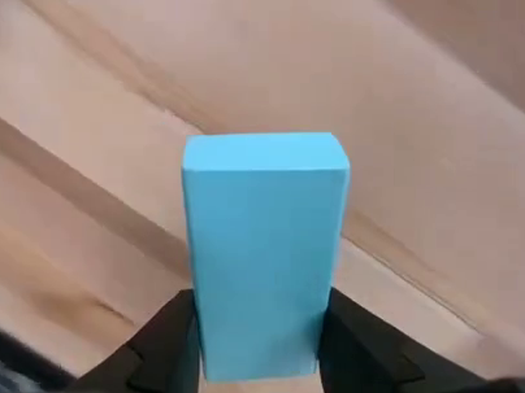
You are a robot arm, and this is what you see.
- open gripper how much for the blue block?
[A] 0.28 m
[B] 0.03 m
[C] 0.13 m
[D] 0.06 m
- B
